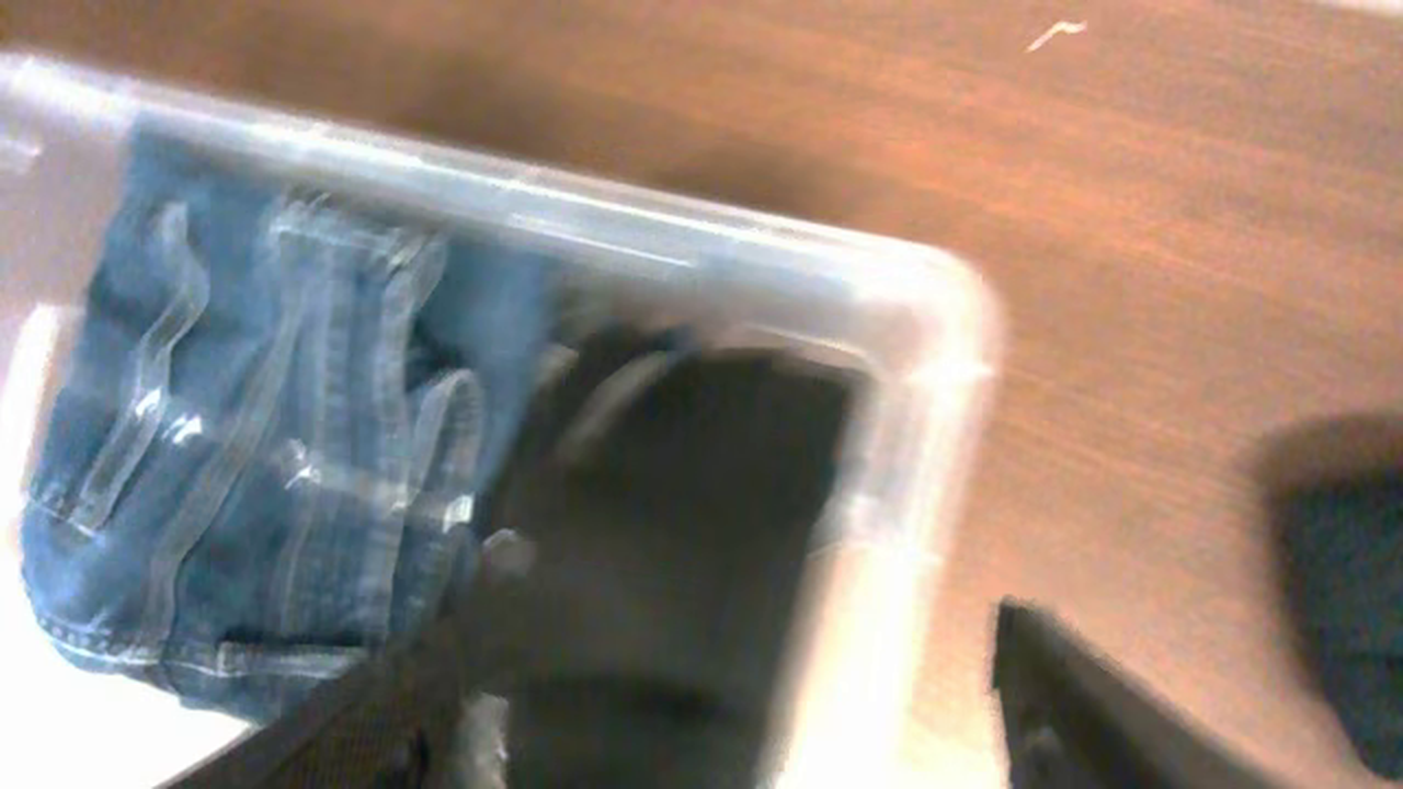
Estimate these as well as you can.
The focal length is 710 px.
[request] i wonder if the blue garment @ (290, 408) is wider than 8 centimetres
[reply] yes
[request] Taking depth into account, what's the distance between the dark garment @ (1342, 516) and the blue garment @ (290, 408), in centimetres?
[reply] 44.3 centimetres
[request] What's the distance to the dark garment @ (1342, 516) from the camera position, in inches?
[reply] 11.9 inches
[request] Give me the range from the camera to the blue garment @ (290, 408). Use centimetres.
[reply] 28.5 centimetres
